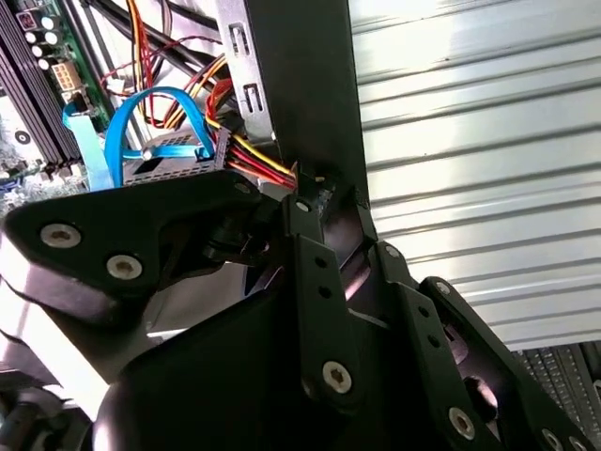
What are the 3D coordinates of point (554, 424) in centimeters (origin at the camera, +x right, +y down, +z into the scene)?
(5.8, 4.5, 8.3)

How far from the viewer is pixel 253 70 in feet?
0.480

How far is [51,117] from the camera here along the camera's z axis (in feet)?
0.991

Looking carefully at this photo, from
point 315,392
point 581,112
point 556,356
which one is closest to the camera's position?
point 315,392

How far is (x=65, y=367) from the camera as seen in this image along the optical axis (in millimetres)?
67

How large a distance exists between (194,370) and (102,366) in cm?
1.7

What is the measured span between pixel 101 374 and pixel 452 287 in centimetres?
10.3

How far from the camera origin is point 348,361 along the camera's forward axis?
0.229 feet

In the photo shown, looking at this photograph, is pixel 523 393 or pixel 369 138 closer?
pixel 523 393

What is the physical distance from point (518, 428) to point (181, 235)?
0.090 m

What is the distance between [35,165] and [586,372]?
2.419ft

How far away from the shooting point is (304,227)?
109mm

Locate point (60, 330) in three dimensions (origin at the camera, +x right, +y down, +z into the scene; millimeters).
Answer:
(-42, 19, 65)

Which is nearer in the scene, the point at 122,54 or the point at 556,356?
the point at 122,54

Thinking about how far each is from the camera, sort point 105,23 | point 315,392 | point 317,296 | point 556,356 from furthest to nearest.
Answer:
point 556,356, point 105,23, point 317,296, point 315,392

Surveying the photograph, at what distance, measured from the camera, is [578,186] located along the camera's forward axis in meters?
0.364

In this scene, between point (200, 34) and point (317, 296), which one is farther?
point (200, 34)

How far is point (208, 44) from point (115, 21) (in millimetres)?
70

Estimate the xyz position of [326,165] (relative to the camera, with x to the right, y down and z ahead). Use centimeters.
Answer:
(1.2, -2.6, 16.4)

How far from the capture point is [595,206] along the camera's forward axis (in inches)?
14.77

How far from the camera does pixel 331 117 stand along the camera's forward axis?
5.99 inches

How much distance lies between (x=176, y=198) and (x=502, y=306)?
1.519 ft

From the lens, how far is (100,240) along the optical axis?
71mm
